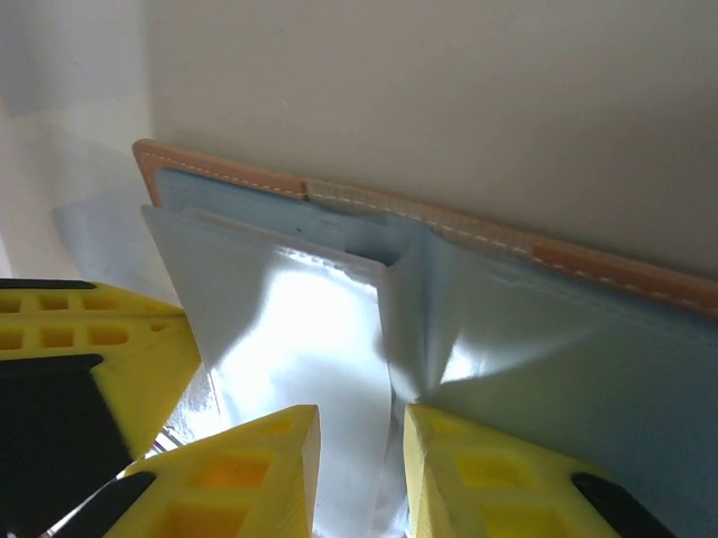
<question>Distance of pixel (410, 443) relative to the pale glossy card at (291, 325)?</question>
<answer>Roughly 3 centimetres.</answer>
<question>Say the depth of pixel (550, 187).</question>
<answer>Roughly 6 centimetres.</answer>
<question>Is the gap between the camera and the pale glossy card at (291, 325) smaller than 18 centimetres?</question>
<answer>Yes.</answer>
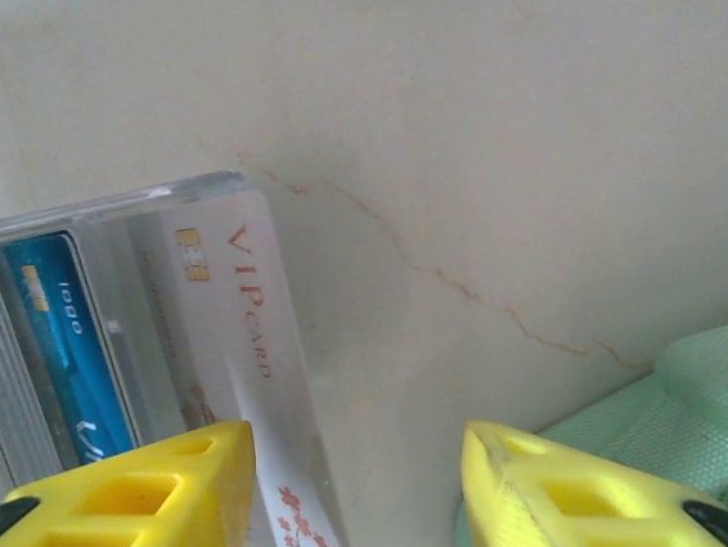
<question>Distance of the cards at (79, 330) relative to pixel (58, 148)?</question>
<answer>Roughly 7 centimetres.</answer>
<question>Say the depth of the cards at (79, 330).</question>
<answer>Roughly 10 centimetres.</answer>
<question>Is the gap between the camera and pixel (58, 148) smaller than 6 centimetres?</question>
<answer>No.</answer>
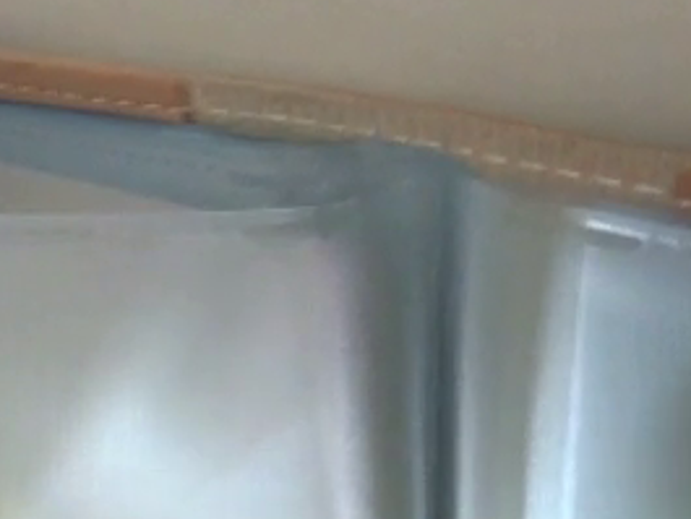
<question>Distance of pixel (165, 63) relative to the pale sheet at (6, 423)?</question>
<answer>Roughly 4 centimetres.</answer>
<question>Say the depth of pixel (350, 84).</question>
<answer>Roughly 9 centimetres.</answer>
<question>Is the gap between the camera and pixel (311, 113) smaller than 6 centimetres?</question>
<answer>No.</answer>
